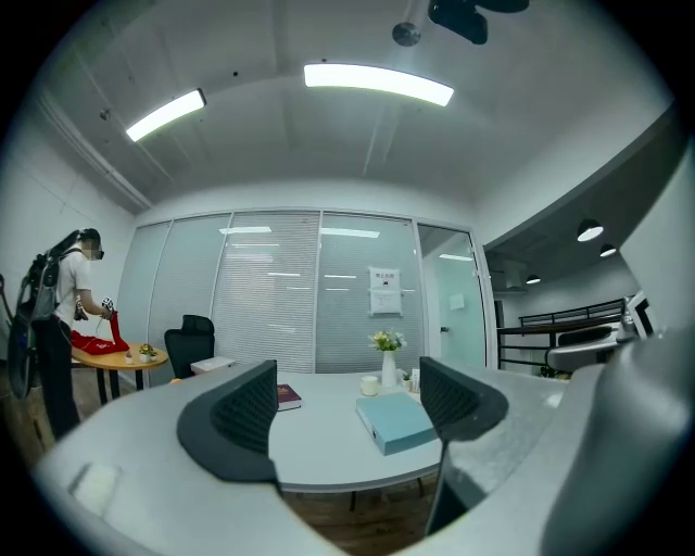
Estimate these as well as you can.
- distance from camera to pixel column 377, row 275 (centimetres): 161
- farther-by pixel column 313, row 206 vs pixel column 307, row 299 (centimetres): 25
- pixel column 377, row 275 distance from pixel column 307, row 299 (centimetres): 71
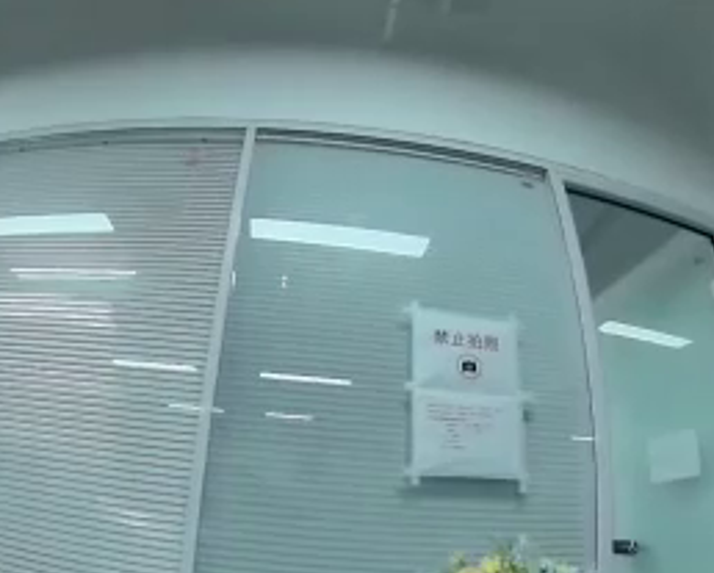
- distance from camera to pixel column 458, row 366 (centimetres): 111
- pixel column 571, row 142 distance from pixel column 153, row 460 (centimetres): 189
